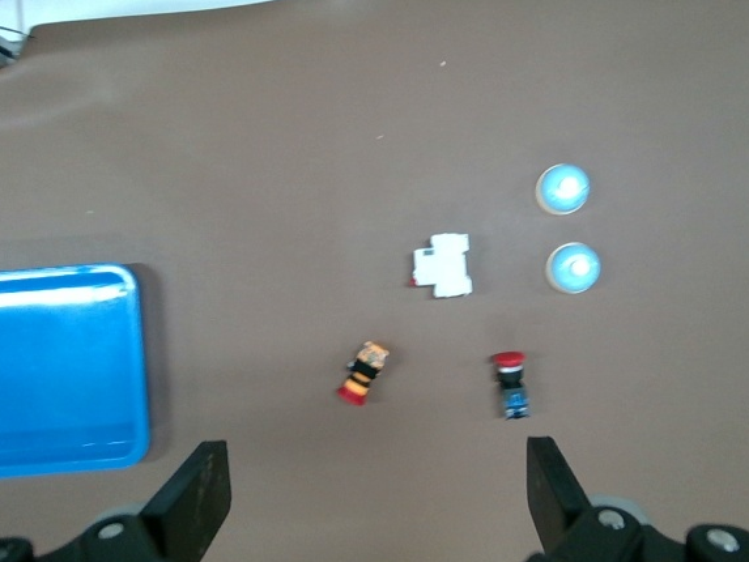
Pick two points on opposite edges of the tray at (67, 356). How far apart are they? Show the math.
True size ≈ 25.9 cm
Edges: (57, 268), (71, 470)
Size in the image = sqrt((71 - 57)^2 + (470 - 268)^2) = 202 px
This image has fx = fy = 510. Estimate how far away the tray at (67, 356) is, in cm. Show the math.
Depth = focal length * true size / size in the image = 510 * 25.9 / 202 = 65.4 cm
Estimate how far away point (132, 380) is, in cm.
66.7
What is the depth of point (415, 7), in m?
0.669
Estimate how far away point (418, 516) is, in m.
0.658
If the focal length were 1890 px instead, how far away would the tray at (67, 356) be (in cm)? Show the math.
Depth = focal length * true size / size in the image = 1890 * 25.9 / 202 = 242.3 cm
